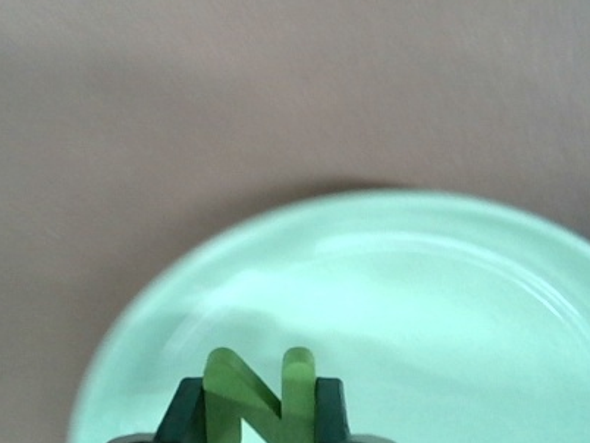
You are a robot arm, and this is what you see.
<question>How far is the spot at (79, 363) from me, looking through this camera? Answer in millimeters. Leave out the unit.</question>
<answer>197</answer>
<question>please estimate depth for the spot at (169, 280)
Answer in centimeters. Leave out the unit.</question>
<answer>15.8</answer>
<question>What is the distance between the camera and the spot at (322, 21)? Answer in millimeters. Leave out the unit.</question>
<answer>166</answer>
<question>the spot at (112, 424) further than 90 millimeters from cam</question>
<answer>yes</answer>
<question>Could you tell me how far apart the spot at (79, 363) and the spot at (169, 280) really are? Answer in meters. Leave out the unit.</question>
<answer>0.065</answer>
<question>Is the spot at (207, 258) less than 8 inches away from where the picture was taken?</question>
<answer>yes</answer>
